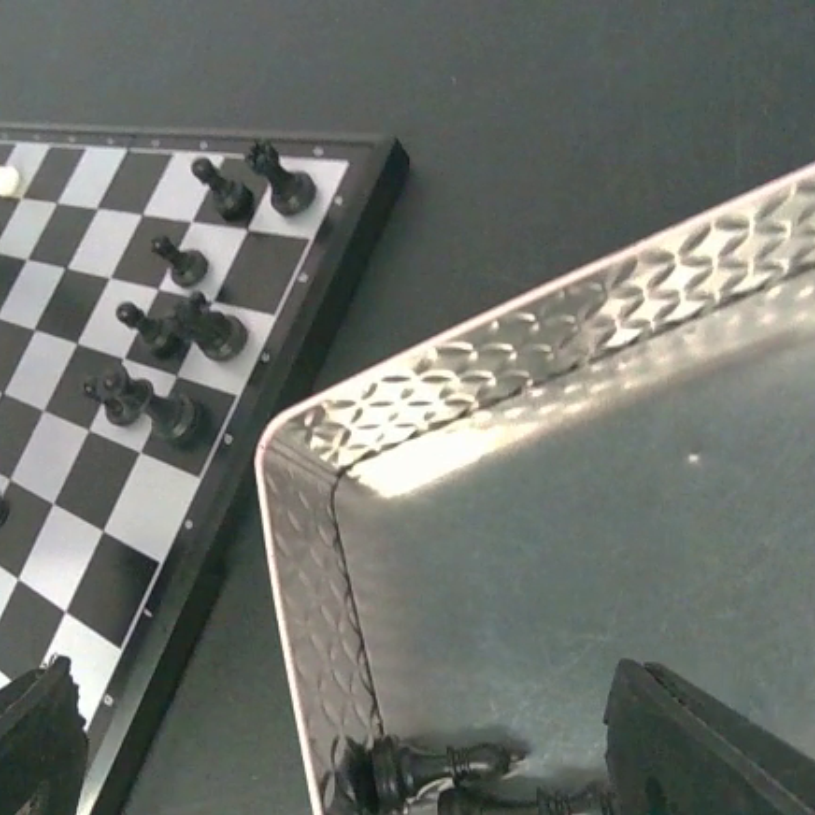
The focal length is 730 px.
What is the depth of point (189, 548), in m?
0.244
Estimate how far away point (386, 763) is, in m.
0.185
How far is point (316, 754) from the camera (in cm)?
16.8
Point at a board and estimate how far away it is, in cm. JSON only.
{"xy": [96, 574], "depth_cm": 26.0}
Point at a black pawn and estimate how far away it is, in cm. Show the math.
Pixel: (290, 195)
Edges: (250, 150), (307, 207)
Apparent size = √((307 − 250)² + (207 − 150)²) = 81 px
Actual size ≈ 2.8 cm
Distance = focal length × actual size / apparent size = 730 × 2.8 / 81 = 25.2 cm
